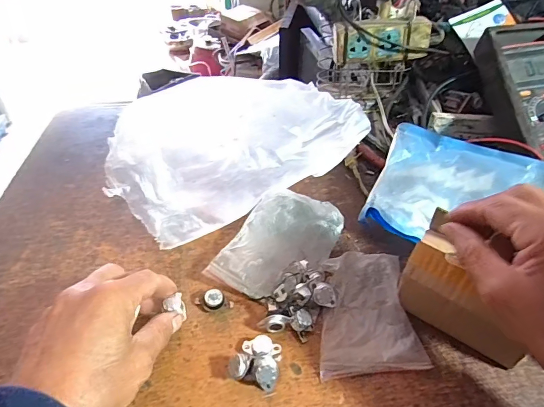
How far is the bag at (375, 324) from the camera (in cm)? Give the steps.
Endpoints: (375, 254), (375, 372)
Actual span ≈ 10.5 cm
Apparent span = 372 - 254 = 118 px
Focal length ≈ 390 px
Depth = focal length × actual span / apparent span = 390 × 10.5 / 118 = 34.7 cm
